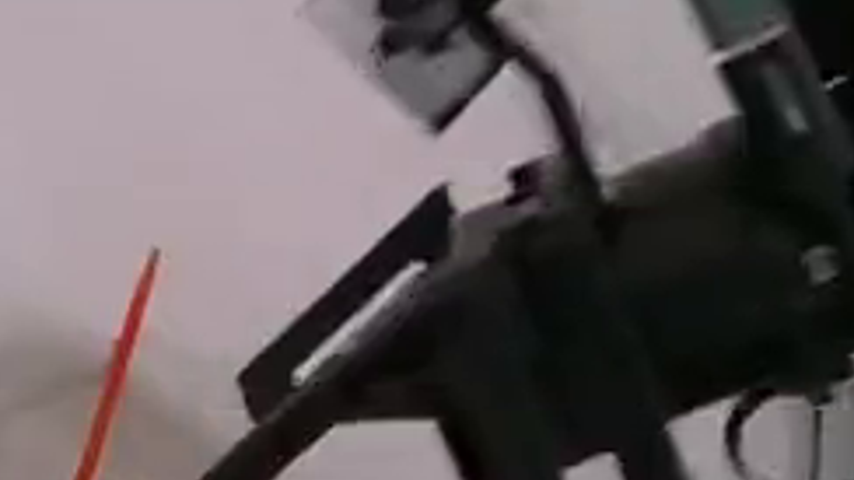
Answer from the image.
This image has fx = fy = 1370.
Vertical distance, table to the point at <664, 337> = 23.5 centimeters
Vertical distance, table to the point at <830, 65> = 29.2 centimeters
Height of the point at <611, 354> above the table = 23.6 centimeters
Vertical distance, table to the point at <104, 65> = 0.0 centimeters
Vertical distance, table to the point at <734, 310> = 24.9 centimeters
